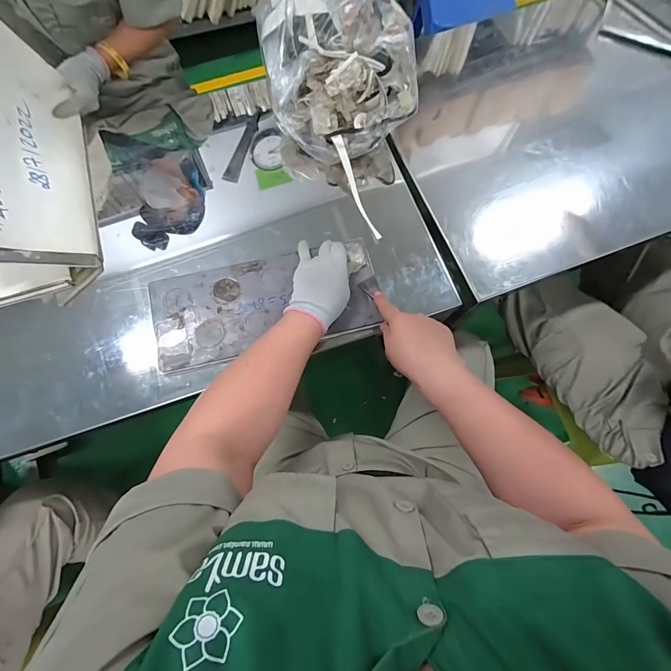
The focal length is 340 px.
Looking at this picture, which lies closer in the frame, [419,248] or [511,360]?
[419,248]

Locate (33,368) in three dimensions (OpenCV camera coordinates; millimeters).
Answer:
(-467, 52, 510)

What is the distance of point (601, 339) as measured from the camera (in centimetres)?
65.7

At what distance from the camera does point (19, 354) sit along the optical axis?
513 mm

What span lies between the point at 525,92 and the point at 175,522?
86.5cm

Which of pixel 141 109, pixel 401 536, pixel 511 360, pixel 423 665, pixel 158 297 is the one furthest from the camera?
pixel 511 360

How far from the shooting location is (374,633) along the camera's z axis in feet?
0.574

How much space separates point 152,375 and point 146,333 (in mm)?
65

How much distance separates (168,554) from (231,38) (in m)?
1.929

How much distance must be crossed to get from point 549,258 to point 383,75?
1.300ft

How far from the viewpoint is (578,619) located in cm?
18.3

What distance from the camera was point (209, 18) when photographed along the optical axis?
54.68 inches

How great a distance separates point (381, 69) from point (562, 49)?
437 mm

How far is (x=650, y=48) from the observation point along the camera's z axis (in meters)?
0.719

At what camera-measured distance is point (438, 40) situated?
1931mm

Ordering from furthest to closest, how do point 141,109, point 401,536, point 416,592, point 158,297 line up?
point 141,109 → point 158,297 → point 401,536 → point 416,592

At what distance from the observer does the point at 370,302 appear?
1.765 ft

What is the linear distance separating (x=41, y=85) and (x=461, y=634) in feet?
2.946

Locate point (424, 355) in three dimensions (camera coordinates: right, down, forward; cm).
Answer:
(10.7, 2.7, 41.5)

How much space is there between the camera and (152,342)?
0.506m

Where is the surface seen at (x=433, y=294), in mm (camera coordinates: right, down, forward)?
(159, -64, 563)

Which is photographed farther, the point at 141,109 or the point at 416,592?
the point at 141,109

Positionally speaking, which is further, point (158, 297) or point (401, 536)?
point (158, 297)
